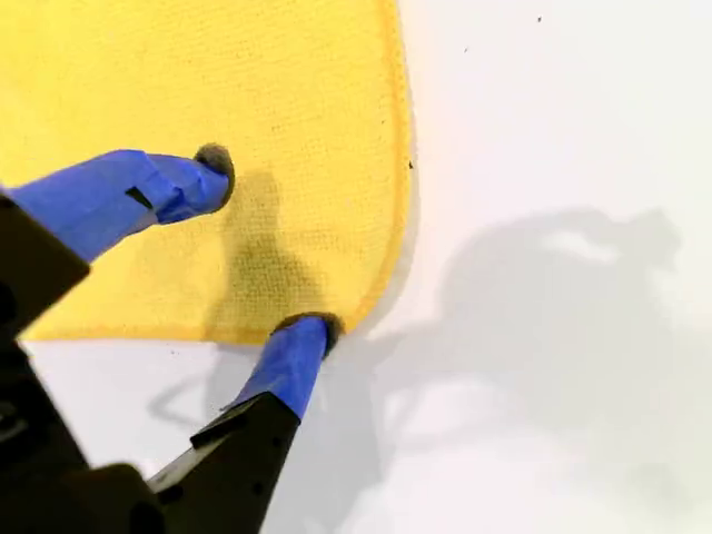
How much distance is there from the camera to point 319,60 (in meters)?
0.135

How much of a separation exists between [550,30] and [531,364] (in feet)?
0.301

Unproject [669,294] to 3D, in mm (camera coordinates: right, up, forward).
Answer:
(80, -7, 131)

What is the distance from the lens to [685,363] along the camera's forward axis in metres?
0.133

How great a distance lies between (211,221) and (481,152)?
0.274 feet

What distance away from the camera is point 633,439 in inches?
5.62

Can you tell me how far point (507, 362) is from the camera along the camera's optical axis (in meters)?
0.153

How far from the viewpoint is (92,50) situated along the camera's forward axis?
15.6 centimetres

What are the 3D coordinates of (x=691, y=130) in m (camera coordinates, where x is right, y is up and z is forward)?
(0.079, 0.032, 0.120)

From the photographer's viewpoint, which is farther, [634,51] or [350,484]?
[350,484]

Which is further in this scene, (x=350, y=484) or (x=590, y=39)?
(x=350, y=484)

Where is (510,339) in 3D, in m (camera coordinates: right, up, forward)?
(0.045, -0.022, 0.151)

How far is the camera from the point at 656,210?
0.417 feet

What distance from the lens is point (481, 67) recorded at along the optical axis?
13.5 centimetres

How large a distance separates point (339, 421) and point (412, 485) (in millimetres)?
34

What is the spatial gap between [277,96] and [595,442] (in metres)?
0.135

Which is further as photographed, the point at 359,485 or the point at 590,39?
the point at 359,485

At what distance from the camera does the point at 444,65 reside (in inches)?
5.45

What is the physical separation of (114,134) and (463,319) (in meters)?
0.124

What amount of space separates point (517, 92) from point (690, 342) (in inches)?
3.12

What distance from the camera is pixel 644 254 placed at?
13.0 centimetres
